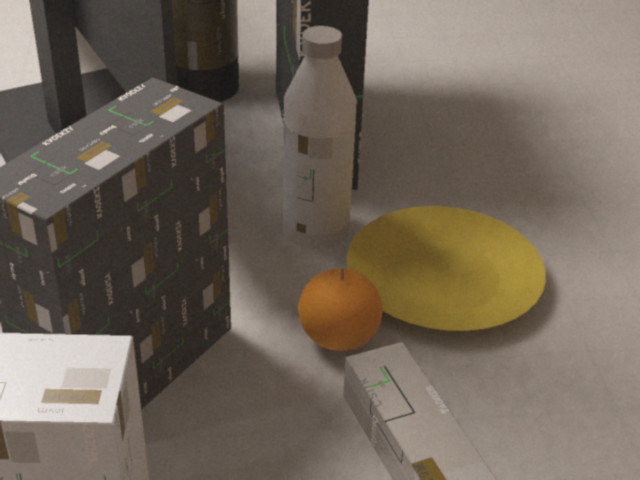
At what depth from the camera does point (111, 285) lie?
63.8 cm

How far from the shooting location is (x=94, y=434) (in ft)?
1.648

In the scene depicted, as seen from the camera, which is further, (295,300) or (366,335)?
(295,300)

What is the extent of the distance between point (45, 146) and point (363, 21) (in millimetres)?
324

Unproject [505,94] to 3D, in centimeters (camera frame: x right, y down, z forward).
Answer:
(20.0, -15.7, 110.0)

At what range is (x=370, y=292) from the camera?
753mm

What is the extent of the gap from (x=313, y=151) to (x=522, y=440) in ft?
0.908

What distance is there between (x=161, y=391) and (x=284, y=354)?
0.097 metres

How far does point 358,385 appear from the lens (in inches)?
27.64

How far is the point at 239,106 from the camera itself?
1064 millimetres

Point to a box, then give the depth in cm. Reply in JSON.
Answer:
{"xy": [123, 231], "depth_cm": 62.8}

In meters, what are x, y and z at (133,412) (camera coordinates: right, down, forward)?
(-0.102, 0.094, 0.557)

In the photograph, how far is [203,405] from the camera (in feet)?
2.388

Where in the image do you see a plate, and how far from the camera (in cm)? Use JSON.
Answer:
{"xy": [448, 267], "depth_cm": 85.4}

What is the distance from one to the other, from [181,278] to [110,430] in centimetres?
21.5

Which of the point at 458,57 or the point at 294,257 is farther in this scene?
the point at 458,57

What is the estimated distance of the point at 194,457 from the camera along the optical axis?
69.0cm

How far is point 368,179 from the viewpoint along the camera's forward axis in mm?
963

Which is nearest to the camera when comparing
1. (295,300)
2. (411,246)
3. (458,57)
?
(295,300)
